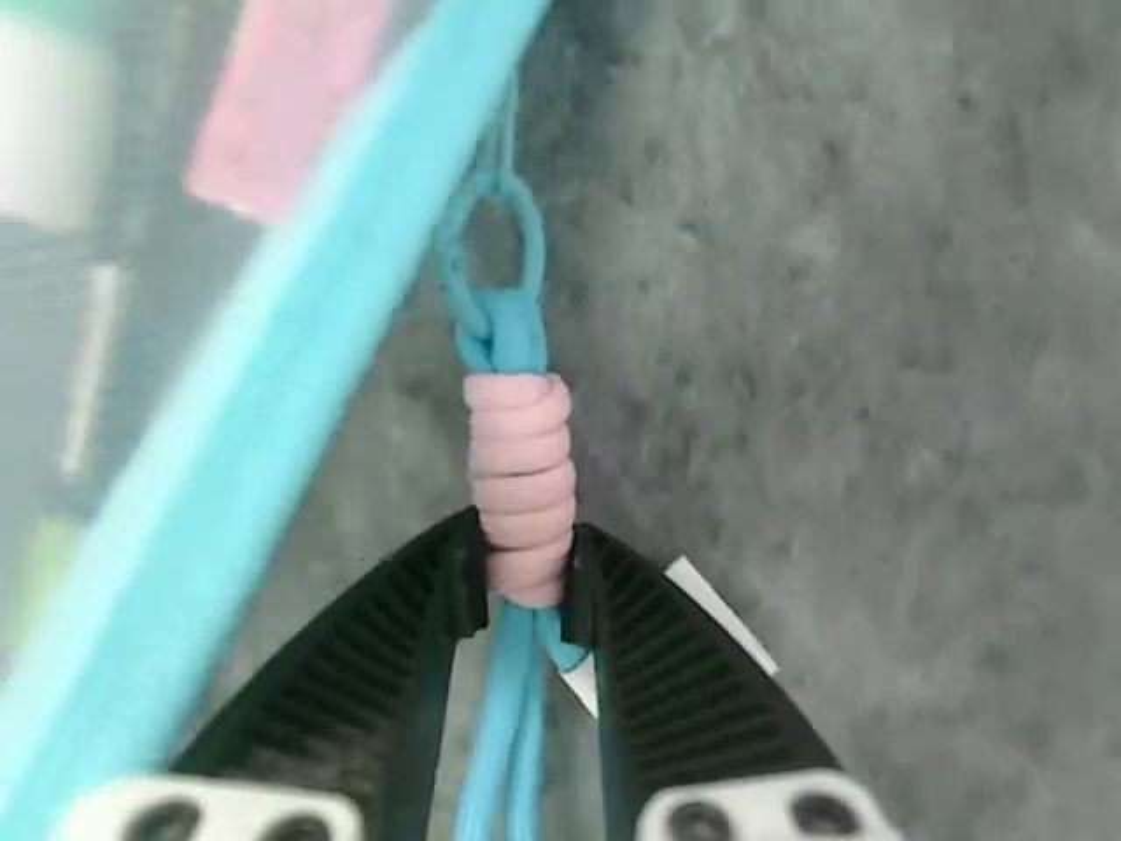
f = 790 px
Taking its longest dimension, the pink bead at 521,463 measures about 36 mm.
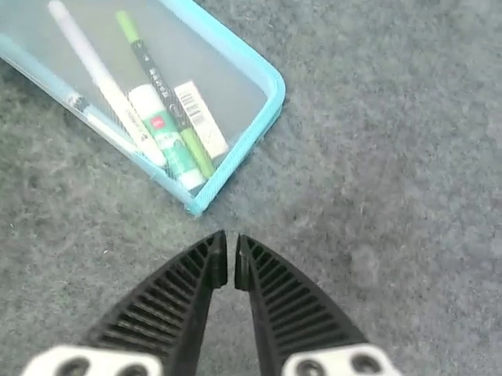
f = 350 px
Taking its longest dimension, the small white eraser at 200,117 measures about 63 mm.
